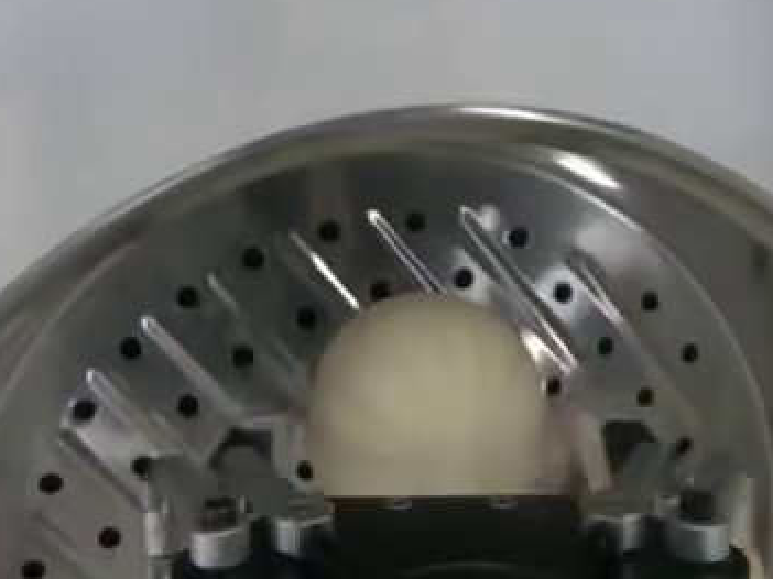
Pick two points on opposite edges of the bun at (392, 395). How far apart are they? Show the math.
Physical size ≈ 7.8 cm
Edge pixels: (310, 397), (544, 392)
Apparent size = √((544 − 310)² + (397 − 392)²) = 234 px
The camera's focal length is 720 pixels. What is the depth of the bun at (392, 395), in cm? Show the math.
Distance from the camera = focal length × physical size ÷ apparent size = 720 × 7.8 ÷ 234 = 24.0 cm
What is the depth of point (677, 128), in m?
0.41
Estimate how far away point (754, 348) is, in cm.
24.9
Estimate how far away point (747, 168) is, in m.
0.42
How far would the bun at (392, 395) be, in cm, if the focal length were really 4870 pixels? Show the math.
Distance from the camera = focal length × physical size ÷ apparent size = 4870 × 7.8 ÷ 234 = 162.3 cm
